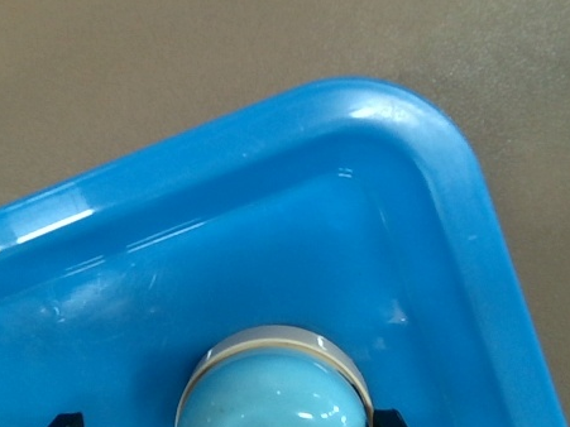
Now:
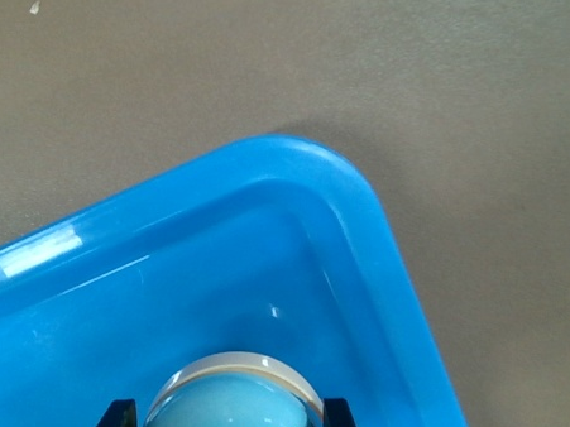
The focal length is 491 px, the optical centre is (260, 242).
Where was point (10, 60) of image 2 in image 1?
out of view
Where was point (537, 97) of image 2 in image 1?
out of view
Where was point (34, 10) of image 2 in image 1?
out of view
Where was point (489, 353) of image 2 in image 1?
out of view
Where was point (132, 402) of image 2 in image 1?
on the gripper
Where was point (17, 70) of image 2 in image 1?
out of view
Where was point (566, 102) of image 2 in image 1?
out of view
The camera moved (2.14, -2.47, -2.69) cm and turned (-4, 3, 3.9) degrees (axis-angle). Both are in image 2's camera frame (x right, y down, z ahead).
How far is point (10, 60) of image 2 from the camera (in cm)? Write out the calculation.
In image 1: out of view, so can't triangulate
Depth ≈ 17.7 cm
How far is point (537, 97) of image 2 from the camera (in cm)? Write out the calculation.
In image 1: out of view, so can't triangulate
Depth ≈ 17.7 cm
